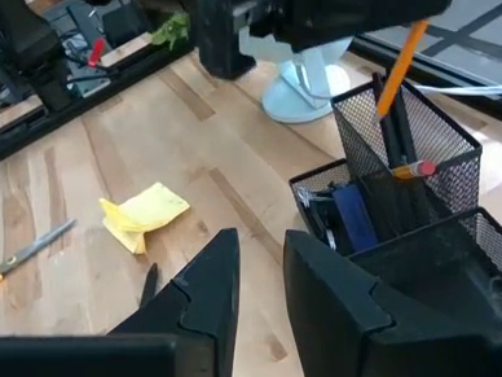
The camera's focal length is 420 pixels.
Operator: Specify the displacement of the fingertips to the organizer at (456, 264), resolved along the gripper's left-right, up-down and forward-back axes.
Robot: The move is 14.6 centimetres to the right, 10.2 centimetres down and 15.3 centimetres forward.
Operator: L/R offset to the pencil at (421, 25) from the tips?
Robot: Best guess: 9.2 centimetres to the right.
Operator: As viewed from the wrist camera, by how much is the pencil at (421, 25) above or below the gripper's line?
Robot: Offset is 5.3 centimetres up.
